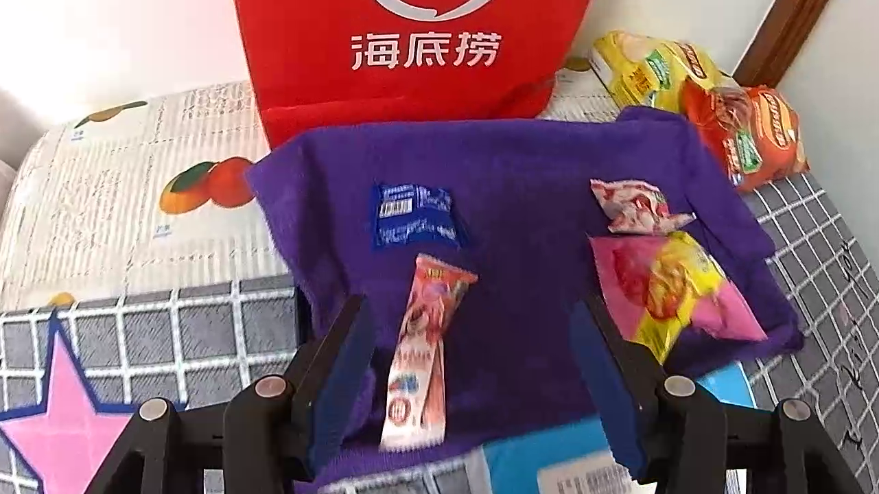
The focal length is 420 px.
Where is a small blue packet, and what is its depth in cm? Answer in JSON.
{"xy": [417, 216], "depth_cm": 25.6}
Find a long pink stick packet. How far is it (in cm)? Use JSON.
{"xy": [420, 359], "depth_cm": 19.0}
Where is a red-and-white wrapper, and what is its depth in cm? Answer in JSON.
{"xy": [633, 206], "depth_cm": 28.8}
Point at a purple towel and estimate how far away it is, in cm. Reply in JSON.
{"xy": [523, 194], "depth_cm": 30.3}
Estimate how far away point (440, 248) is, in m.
0.27
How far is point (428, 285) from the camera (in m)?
0.23
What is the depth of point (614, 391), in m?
0.08
